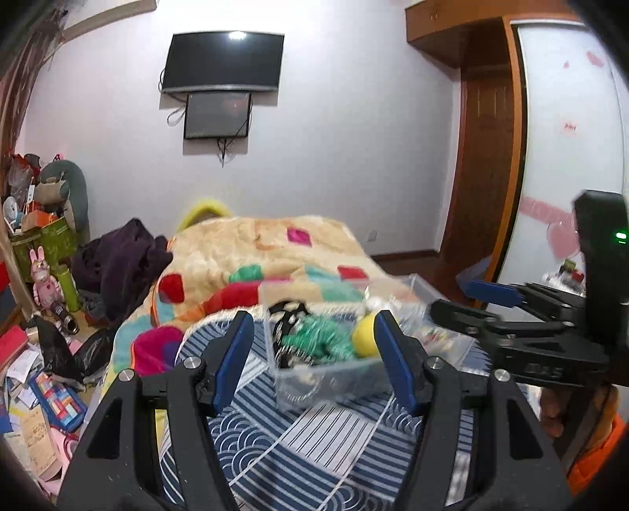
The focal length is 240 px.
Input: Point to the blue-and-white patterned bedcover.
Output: <315, 440>
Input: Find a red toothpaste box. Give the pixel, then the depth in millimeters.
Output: not visible
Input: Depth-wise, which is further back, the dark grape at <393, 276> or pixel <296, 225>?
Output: not in frame
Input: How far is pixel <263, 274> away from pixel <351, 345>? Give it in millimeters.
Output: 402 mm
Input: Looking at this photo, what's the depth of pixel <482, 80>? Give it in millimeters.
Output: 1363 mm
